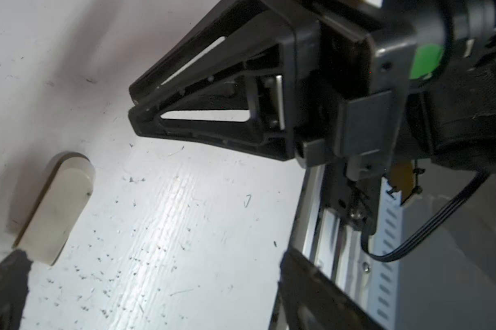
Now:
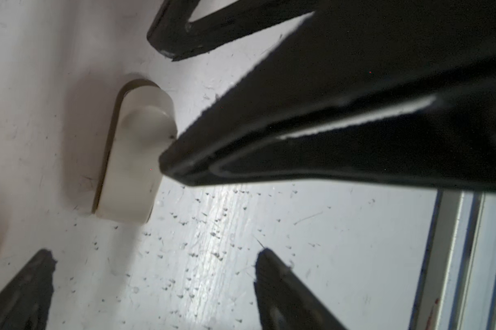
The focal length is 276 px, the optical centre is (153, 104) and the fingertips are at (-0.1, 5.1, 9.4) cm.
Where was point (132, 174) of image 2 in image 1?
[55, 216]
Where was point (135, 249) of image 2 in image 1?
[36, 294]
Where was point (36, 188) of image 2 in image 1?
out of view
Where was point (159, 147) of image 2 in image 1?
[78, 199]
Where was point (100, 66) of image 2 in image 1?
[51, 137]
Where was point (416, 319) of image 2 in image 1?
out of view
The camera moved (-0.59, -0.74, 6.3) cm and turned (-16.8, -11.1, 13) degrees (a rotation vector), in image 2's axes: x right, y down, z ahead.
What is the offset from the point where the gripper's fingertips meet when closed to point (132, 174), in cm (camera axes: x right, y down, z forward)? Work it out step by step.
In image 1: (55, 216)
Lens distortion: small, but non-square pixels can throw off triangulation
Estimated depth ~ 10.7 cm
Right of the camera ~ -0.8 cm
Down from the camera ~ 2.5 cm
From the fingertips = (right, down, depth) - fingertips = (-0.8, 2.5, 10.7) - (-0.1, 5.1, 9.4) = (-0.7, -2.6, 1.3) cm
Is that point where the fingertips would close? no
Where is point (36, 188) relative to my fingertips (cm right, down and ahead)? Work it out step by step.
In image 1: out of view, so can't triangulate
Estimated depth ~ 14.3 cm
Right of the camera ~ -6.1 cm
Down from the camera ~ 4.1 cm
From the fingertips = (right, down, depth) - fingertips = (-6.1, 4.1, 14.3) - (-0.1, 5.1, 9.4) = (-6.0, -1.0, 4.9) cm
Is that point where the fingertips would close? no
